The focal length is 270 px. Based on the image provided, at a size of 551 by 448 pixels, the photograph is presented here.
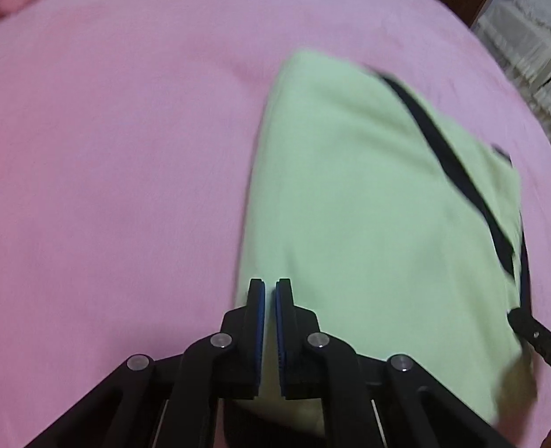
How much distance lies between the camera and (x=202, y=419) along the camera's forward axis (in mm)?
47

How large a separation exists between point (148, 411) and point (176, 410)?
14 millimetres

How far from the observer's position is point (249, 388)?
66 mm

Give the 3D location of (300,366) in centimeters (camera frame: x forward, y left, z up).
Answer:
(7.3, -0.7, -4.2)

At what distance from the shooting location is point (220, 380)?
0.213 feet

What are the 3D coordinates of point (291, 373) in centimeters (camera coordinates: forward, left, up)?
(7.0, -0.5, -4.3)

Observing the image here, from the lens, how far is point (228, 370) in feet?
0.226

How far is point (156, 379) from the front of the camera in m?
0.063

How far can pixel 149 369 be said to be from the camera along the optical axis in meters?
0.064

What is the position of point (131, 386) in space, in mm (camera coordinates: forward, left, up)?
(56, 39, -44)

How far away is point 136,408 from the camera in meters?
0.049

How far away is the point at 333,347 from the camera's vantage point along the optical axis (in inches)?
2.93

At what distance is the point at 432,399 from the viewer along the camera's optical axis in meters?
0.054
